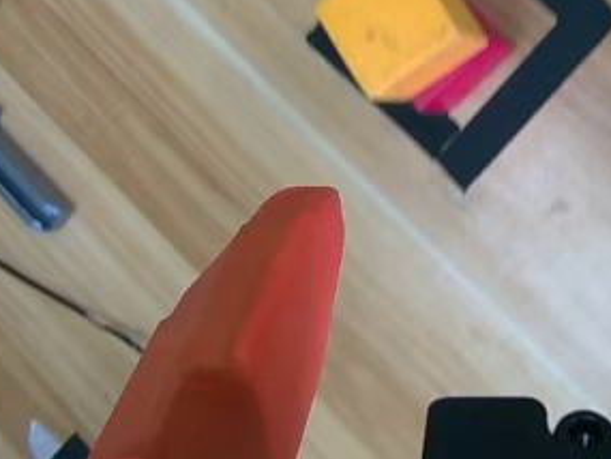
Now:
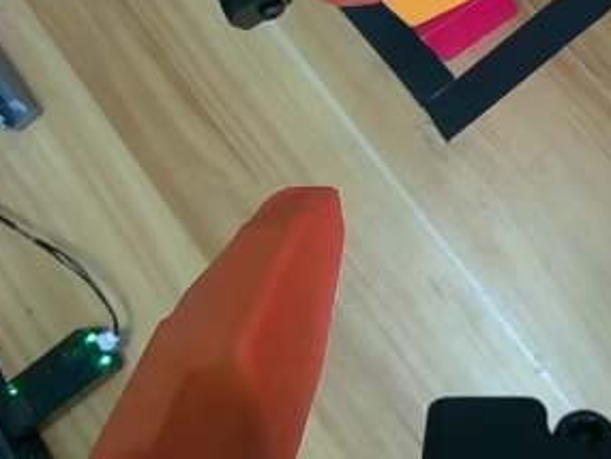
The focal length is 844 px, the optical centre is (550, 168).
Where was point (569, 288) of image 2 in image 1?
[604, 322]
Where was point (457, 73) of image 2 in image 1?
[463, 123]
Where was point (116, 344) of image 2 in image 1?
hidden
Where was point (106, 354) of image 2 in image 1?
hidden
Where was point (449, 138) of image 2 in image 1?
[465, 188]
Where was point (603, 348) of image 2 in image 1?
out of view
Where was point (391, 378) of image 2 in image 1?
hidden
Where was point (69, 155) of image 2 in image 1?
[109, 247]
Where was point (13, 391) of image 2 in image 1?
out of view
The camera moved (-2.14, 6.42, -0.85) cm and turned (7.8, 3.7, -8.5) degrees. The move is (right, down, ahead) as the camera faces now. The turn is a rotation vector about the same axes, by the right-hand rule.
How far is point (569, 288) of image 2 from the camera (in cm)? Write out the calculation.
Same point in image 1: (604, 322)
Lens distortion: small
With the camera's turn undone = (604, 322) rotated by (-7.8, -3.7, 8.5) degrees = (518, 446)
Disparity in y = 446 − 288 = 158 px
Pixels from centre = 446 − 168 = 278 px
Depth = (focal length × move down − pixels from centre × move ahead) / disparity = (844 × 6.42 − 278 × (-0.85)) / 158 = (5418.48 − (-236.3)) / 158 = 5654.78 / 158 = 35.8 cm
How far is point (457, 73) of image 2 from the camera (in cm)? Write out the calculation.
Same point in image 1: (463, 123)
Lens distortion: small
With the camera's turn undone = (463, 123) rotated by (-7.8, -3.7, 8.5) degrees = (407, 221)
Disparity in y = 221 − 73 = 148 px
Pixels from centre = 221 − 168 = 53 px
Depth = (focal length × move down − pixels from centre × move ahead) / disparity = (844 × 6.42 − 53 × (-0.85)) / 148 = (5418.48 − (-45.05)) / 148 = 5463.53 / 148 = 36.9 cm
